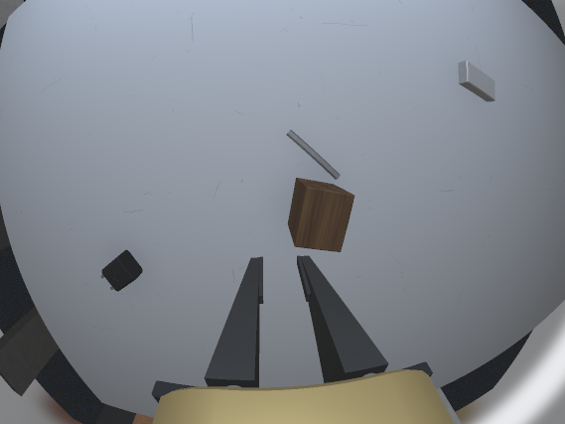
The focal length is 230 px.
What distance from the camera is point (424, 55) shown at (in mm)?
194

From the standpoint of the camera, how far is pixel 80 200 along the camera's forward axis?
20.7 centimetres

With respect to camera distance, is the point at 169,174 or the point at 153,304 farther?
the point at 153,304

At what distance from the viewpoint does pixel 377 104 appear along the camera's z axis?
20.8 centimetres

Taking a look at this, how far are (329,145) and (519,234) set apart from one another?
0.414 meters

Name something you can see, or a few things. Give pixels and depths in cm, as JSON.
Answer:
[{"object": "block", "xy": [319, 214], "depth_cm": 17.2}, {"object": "charger", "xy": [121, 271], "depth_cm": 20.7}]

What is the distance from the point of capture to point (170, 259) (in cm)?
23.4

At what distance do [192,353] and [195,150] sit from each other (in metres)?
0.275

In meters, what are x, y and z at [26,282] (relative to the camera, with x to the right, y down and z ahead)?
(-0.471, 0.128, 0.228)

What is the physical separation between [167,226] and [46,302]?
1.093ft

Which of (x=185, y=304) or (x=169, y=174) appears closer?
(x=169, y=174)

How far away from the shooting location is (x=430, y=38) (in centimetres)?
18.8

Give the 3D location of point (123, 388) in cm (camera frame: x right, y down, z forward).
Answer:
(-32.2, 36.5, 30.3)

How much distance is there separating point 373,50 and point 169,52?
8.22 inches

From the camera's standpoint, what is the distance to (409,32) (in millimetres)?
186

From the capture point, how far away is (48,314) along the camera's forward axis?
24.7 cm

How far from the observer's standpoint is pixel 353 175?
225 mm

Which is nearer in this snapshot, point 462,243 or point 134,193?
point 134,193
